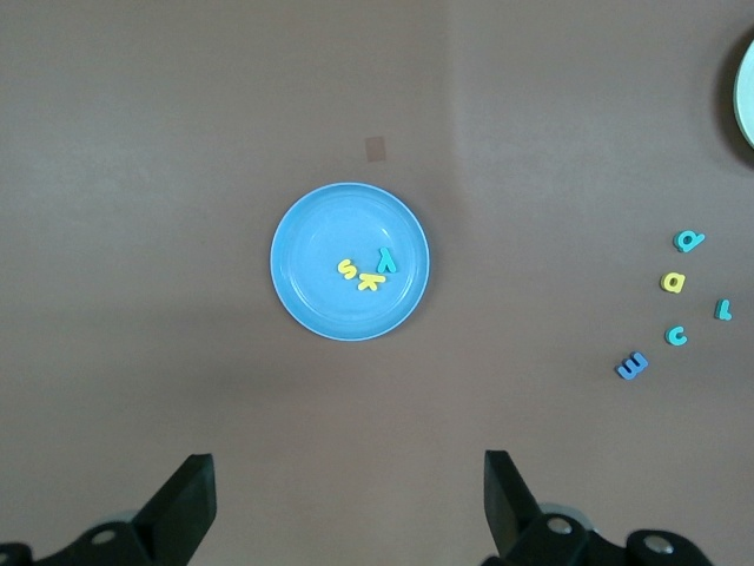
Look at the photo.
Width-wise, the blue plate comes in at 19.8 centimeters.
